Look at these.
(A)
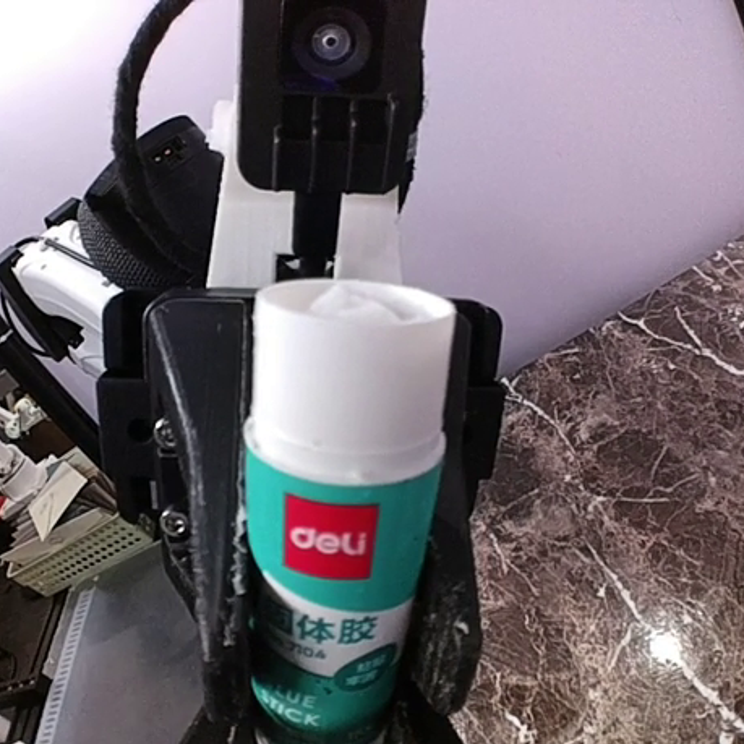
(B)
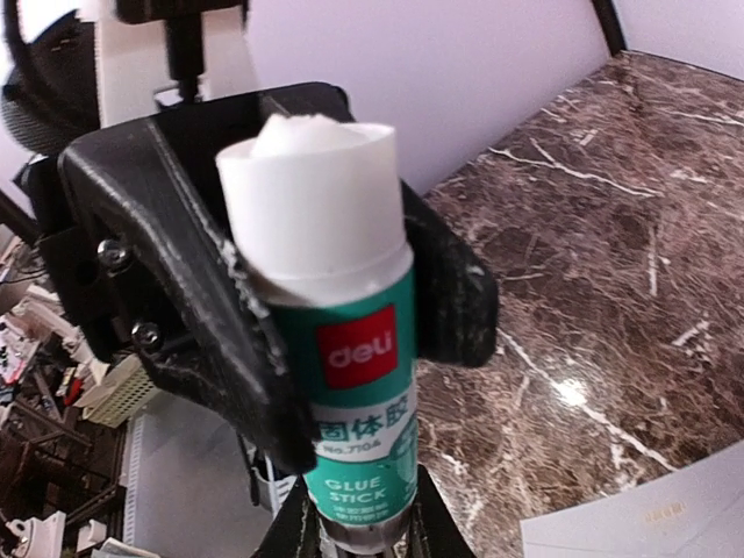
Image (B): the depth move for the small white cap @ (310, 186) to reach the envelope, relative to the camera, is farther
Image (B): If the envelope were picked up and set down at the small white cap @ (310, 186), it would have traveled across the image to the left.
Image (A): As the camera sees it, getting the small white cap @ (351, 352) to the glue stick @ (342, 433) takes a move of 1 mm left, 8 mm down and 2 mm forward.
